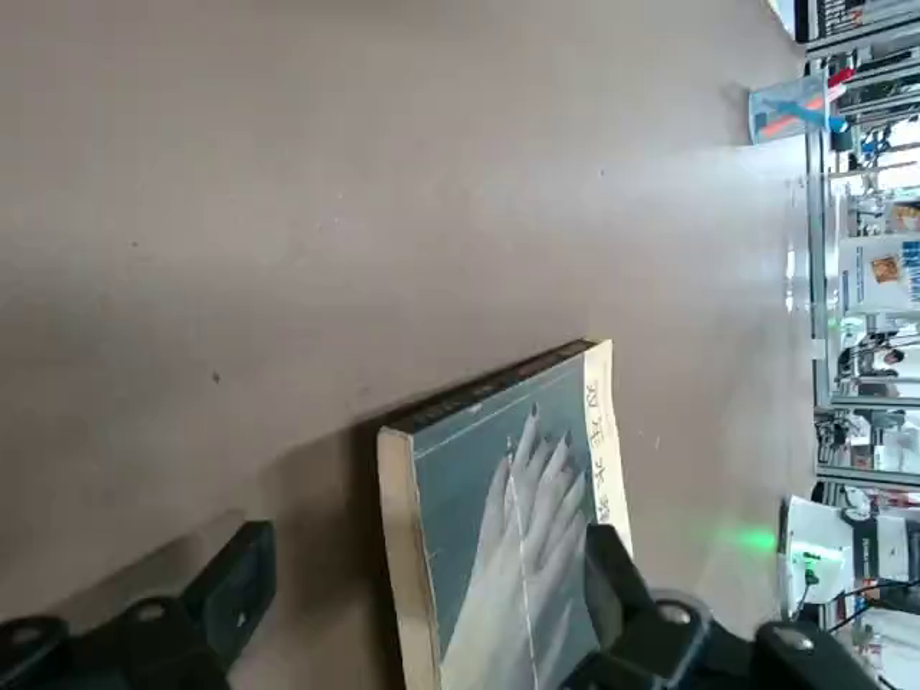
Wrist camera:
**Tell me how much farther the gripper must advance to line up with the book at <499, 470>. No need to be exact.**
6cm.

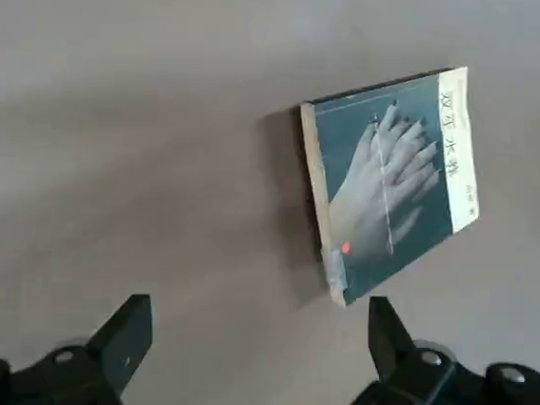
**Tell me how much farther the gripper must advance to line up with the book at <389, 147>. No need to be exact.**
17cm.

